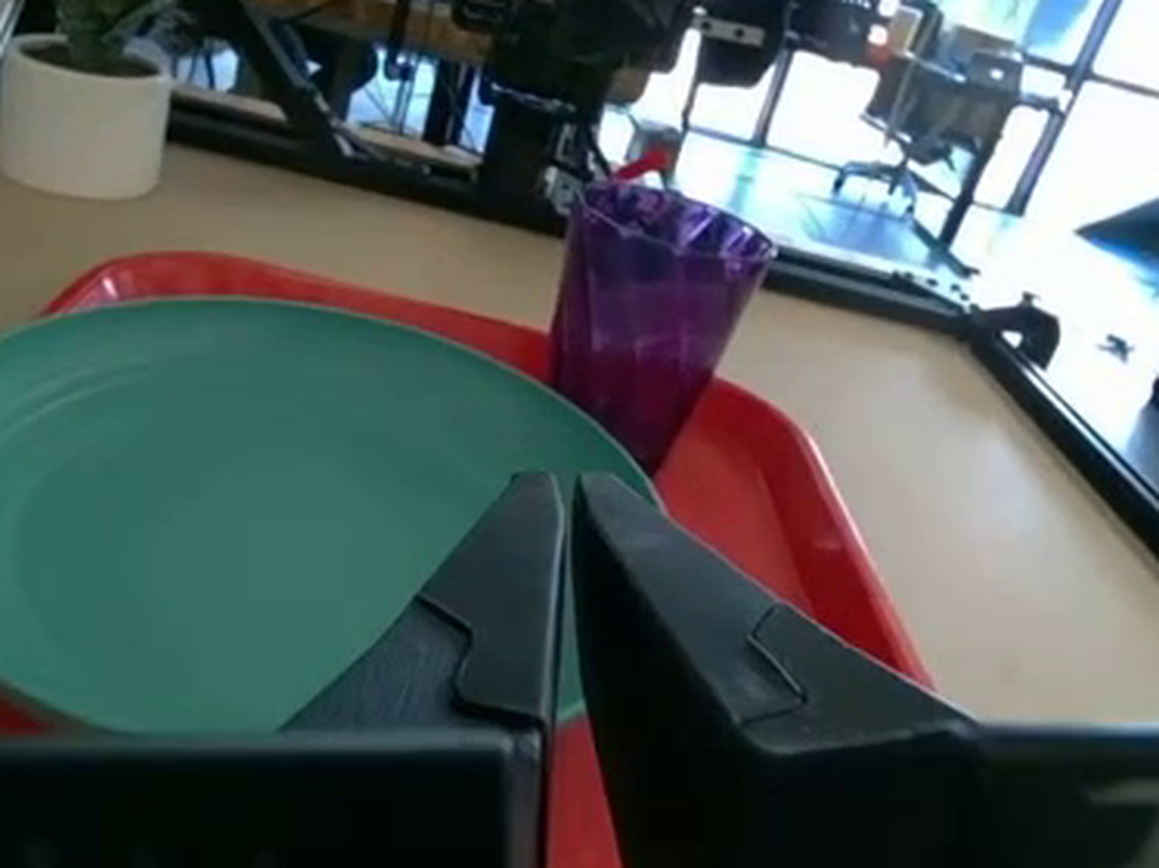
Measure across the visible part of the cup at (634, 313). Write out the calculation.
Actual span ≈ 7.6 cm
Edge pixels: (561, 276), (718, 357)
Apparent span = √((718 − 561)² + (357 − 276)²) = 177 px
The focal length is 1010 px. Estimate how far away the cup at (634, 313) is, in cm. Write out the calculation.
Depth = focal length × actual span / apparent span = 1010 × 7.6 / 177 = 43.4 cm
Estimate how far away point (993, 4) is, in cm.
416.5
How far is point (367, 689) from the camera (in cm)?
6.3
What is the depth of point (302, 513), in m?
0.363
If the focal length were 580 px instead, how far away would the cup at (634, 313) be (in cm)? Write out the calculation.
Depth = focal length × actual span / apparent span = 580 × 7.6 / 177 = 24.9 cm
